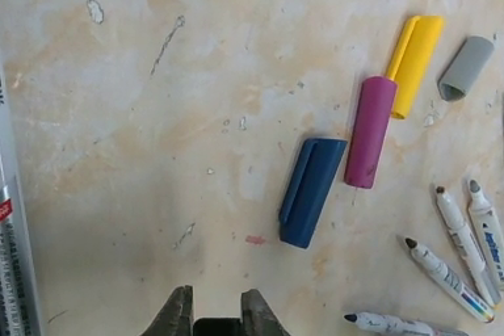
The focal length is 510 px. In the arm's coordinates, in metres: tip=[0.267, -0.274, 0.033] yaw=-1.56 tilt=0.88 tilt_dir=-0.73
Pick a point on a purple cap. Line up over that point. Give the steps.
Purple cap: pixel (377, 92)
Spot straight below the gripper: (178, 283)
Gap right in the image ≈ 0.084 m
Gap up in the image ≈ 0.059 m
Image right, in the arm's axes = (cos(yaw), sin(yaw)) = (cos(-1.56), sin(-1.56)) = (0.011, -1.000)
Image up, in the arm's axes = (-sin(yaw), cos(yaw)) = (1.000, 0.011)
Move = gap right × image right + gap up × image up = 0.084 × (0.011, -1.000) + 0.059 × (1.000, 0.011) = (0.060, -0.083) m
New position = tip + move = (0.267, -0.274) + (0.060, -0.083) = (0.327, -0.357) m
Distance to move = √(0.060² + (-0.083)²) = 0.102 m
Lined up to begin with (within 0.02 m)? 0.102 ≥ 0.02, so no
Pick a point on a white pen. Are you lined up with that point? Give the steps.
White pen: pixel (429, 263)
Spot straight below the gripper: (178, 283)
Gap right in the image ≈ 0.145 m
Gap up in the image ≈ -0.023 m (measured in the arm's xy plane; from this camera angle, the point appears above the landing spot)
Image right, in the arm's axes = (cos(yaw), sin(yaw)) = (cos(-1.56), sin(-1.56)) = (0.011, -1.000)
Image up, in the arm's axes = (-sin(yaw), cos(yaw)) = (1.000, 0.011)
Move = gap right × image right + gap up × image up = 0.145 × (0.011, -1.000) + (-0.023) × (1.000, 0.011) = (-0.021, -0.145) m
New position = tip + move = (0.267, -0.274) + (-0.021, -0.145) = (0.246, -0.419) m
Distance to move = √((-0.021)² + (-0.145)²) = 0.147 m
Lined up (within 0.02 m)? 0.147 ≥ 0.02, so no
